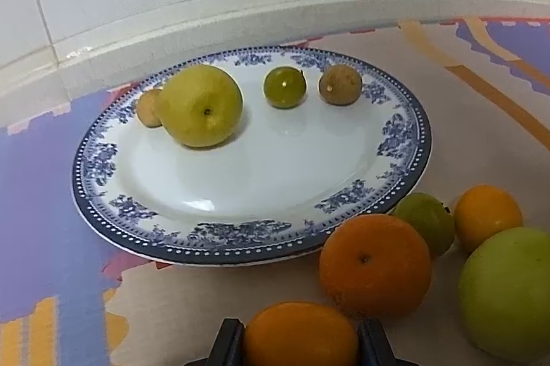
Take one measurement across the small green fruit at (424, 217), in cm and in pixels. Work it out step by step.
Real size ≈ 2.8 cm
Edge pixels: (406, 197), (451, 245)
Size in the image = √((451 − 406)² + (245 − 197)²) = 66 px
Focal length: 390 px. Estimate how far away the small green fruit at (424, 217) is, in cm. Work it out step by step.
Distance from the camera = focal length × real size / size in the image = 390 × 2.8 / 66 = 16.5 cm
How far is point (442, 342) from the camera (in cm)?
14.2
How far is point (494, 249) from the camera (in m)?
0.122
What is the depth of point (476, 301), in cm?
12.0
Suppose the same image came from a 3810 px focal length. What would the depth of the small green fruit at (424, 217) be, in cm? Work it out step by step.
Distance from the camera = focal length × real size / size in the image = 3810 × 2.8 / 66 = 161.6 cm
